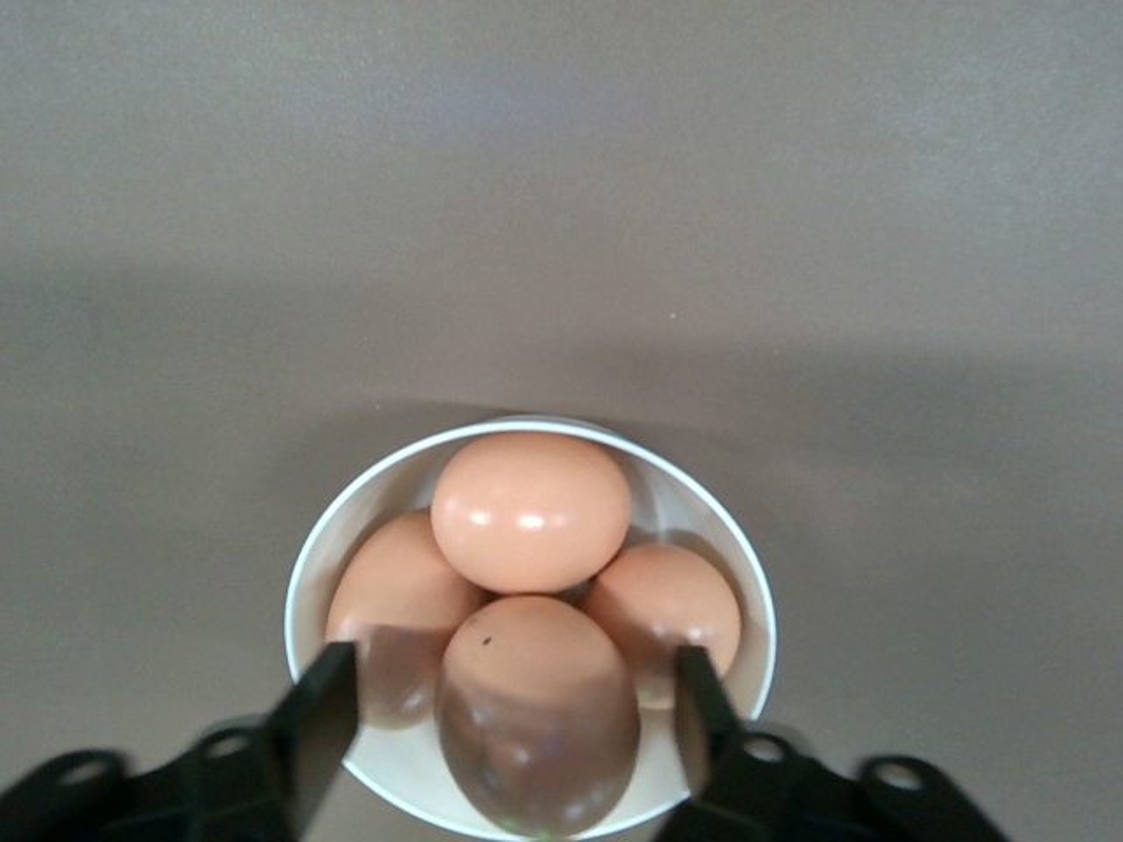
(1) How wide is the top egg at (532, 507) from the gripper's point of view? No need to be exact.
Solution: 2 inches
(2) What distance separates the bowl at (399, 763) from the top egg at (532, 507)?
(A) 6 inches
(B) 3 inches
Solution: B
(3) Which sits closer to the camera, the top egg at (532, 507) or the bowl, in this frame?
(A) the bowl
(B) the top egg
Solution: B
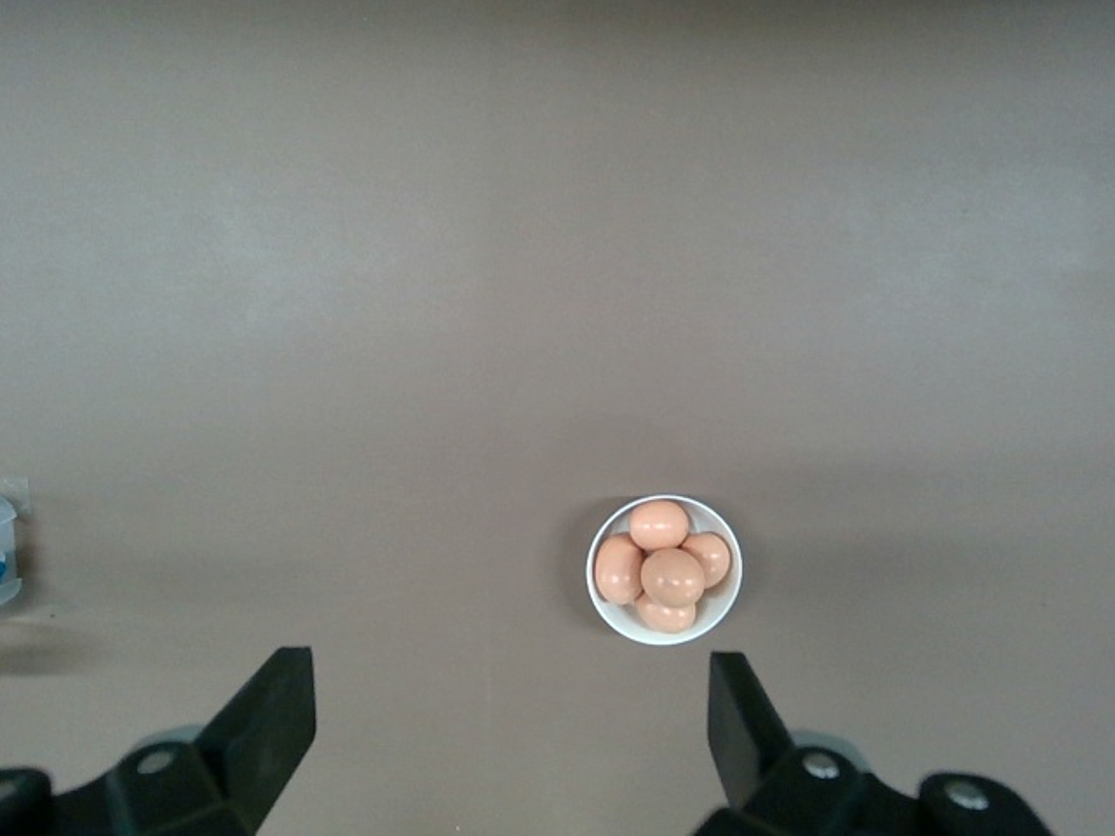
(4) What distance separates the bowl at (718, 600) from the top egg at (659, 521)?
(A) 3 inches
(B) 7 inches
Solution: A
